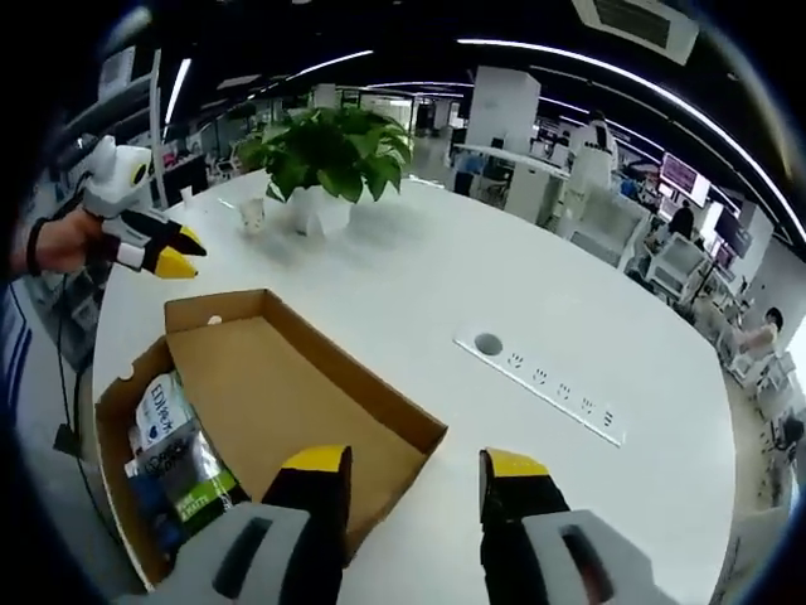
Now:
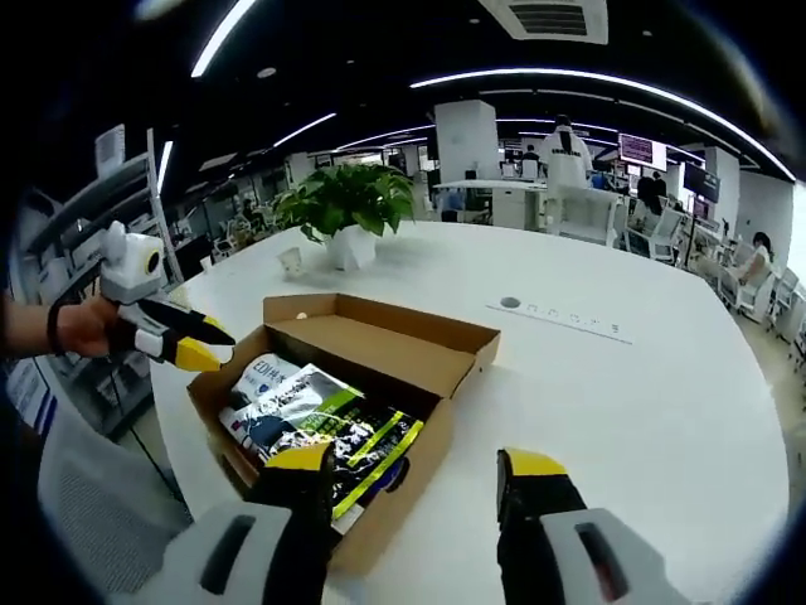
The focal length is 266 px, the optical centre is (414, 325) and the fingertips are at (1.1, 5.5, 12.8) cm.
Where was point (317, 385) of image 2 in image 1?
[195, 457]
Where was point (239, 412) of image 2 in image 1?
[130, 462]
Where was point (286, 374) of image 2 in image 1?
[173, 422]
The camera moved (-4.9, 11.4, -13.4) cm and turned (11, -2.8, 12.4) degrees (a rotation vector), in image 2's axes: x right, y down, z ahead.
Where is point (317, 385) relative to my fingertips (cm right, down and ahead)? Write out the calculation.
Match in image 1: (195, 457)
Lens distortion: too large to triangulate
Depth by eye ≈ 26.4 cm
Right of the camera ≈ -10.2 cm
Down from the camera ≈ 6.3 cm
From the fingertips = (right, down, depth) - fingertips = (-10.2, 6.3, 26.4) - (1.1, 5.5, 12.8) = (-11.3, 0.8, 13.6) cm
Would closing now pinch that exact spot? no
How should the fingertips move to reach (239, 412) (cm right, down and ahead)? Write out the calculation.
Match in image 1: (130, 462)
Lens distortion: too large to triangulate
Depth by eye ≈ 22.2 cm
Right of the camera ≈ -18.1 cm
Down from the camera ≈ 9.1 cm
From the fingertips = (right, down, depth) - fingertips = (-18.1, 9.1, 22.2) - (1.1, 5.5, 12.8) = (-19.2, 3.6, 9.4) cm
Would closing now pinch that exact spot? no
